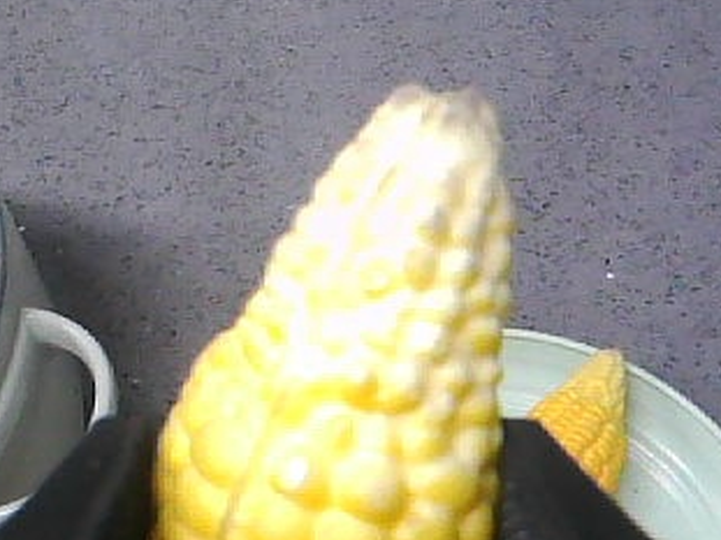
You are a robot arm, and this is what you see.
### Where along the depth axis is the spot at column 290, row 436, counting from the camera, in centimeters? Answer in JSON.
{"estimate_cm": 10.3}

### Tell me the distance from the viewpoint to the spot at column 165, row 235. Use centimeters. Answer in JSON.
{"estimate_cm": 52.5}

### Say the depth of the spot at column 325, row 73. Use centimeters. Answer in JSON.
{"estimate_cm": 58.9}

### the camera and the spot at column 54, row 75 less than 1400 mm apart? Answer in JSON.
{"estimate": true}

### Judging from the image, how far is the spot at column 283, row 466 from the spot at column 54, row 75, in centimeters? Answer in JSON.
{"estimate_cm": 52.4}

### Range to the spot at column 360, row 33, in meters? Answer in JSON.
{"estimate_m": 0.607}

